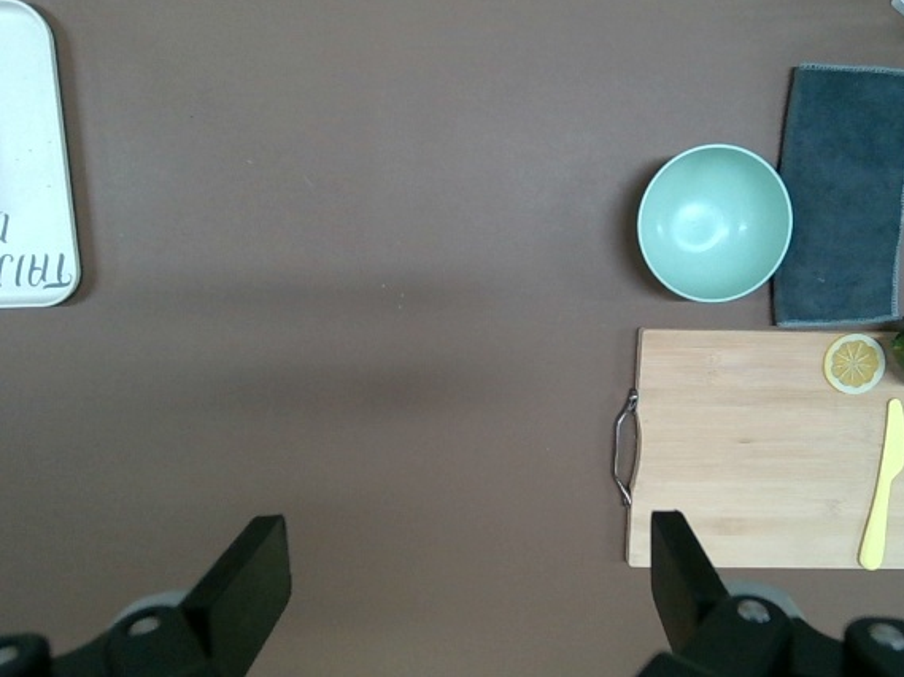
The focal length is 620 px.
Before I do anything, I need to know how wide the lemon slice is.
6.0 centimetres.

